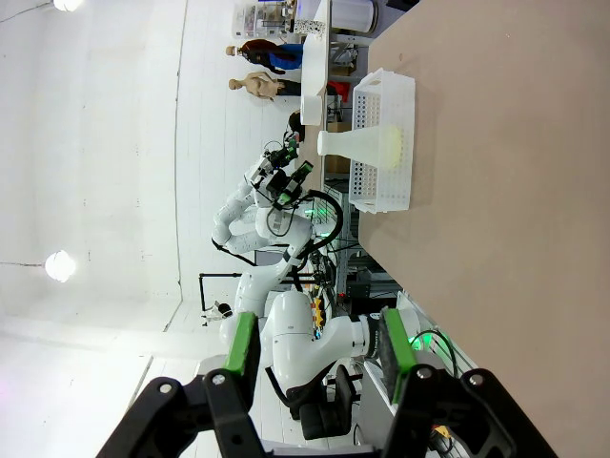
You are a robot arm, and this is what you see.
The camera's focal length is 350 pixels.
The 3D distance between the spot at column 77, row 443 and the flask located at column 353, row 141 comes to 3.06 m.
The depth gap between the flask located at column 353, row 141 and the farther spot at column 267, row 34 is 3.45 m.
The estimated depth of the spot at column 137, row 229 from the camera is 4.55 m.
In the depth comparison of the spot at column 476, row 68 and the spot at column 77, row 443, the closer one is the spot at column 476, row 68.
In the depth comparison of the spot at column 65, row 151 and the spot at column 135, row 363, the closer one is the spot at column 135, row 363.
